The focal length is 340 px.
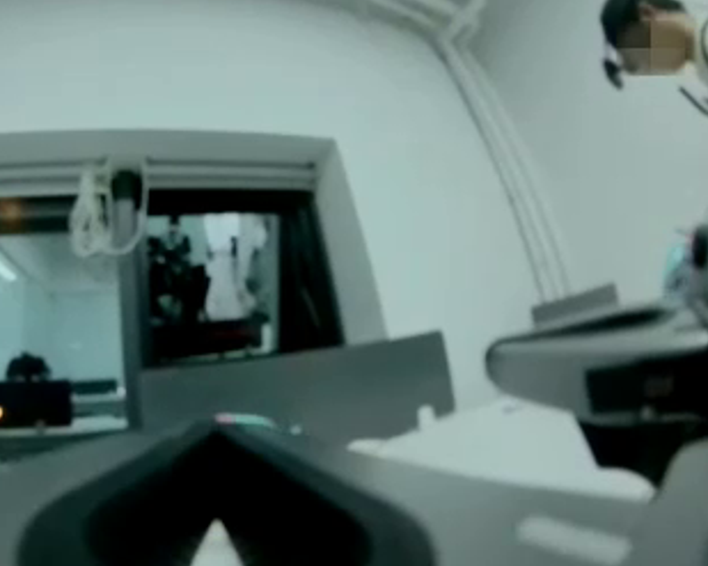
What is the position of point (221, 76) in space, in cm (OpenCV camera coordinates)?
(-45.0, -79.1, 110.5)

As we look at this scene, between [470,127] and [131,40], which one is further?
[470,127]

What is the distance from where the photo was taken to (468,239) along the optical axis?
155.3cm

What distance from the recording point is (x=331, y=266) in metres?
1.402

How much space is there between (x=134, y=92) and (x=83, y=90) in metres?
0.178

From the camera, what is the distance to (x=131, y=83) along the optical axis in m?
0.893

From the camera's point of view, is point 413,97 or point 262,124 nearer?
point 262,124

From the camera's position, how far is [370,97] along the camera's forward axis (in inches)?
59.90

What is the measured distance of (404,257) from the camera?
129.5cm

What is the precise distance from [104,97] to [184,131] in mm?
309

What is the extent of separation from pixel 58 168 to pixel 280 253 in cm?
101.6

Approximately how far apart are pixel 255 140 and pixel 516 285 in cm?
132.2

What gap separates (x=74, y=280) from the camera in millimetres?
1098

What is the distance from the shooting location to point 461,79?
6.652 feet

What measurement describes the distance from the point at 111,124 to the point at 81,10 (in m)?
0.717

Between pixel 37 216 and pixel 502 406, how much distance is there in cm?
185.7

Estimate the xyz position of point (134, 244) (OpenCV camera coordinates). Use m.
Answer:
(-0.699, -0.123, 0.950)

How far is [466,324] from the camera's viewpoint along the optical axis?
1.390 meters

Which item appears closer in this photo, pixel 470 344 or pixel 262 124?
pixel 262 124

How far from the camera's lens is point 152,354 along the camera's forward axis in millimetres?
977

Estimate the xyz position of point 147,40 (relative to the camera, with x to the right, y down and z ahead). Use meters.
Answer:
(-0.725, -0.971, 0.983)
